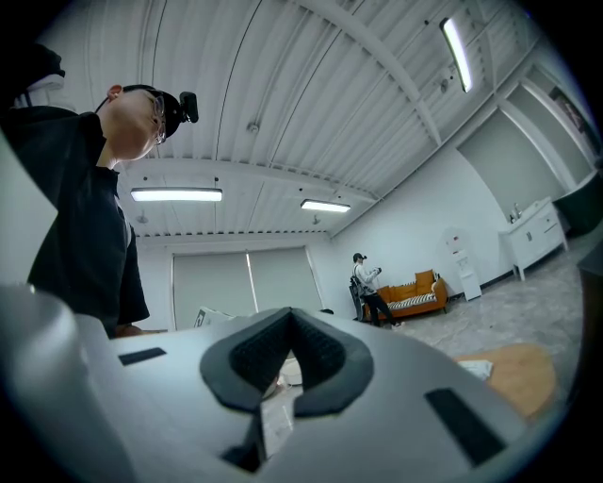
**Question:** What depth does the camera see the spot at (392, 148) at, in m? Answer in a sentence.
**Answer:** The spot at (392, 148) sits about 1.93 m away.

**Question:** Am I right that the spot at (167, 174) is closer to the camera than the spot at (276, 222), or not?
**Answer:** Yes

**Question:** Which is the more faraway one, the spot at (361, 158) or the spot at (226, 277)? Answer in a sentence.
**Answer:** It would be the spot at (226, 277).

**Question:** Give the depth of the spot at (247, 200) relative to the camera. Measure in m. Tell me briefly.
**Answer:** 2.35 m from the camera.

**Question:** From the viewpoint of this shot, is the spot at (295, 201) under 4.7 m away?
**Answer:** Yes

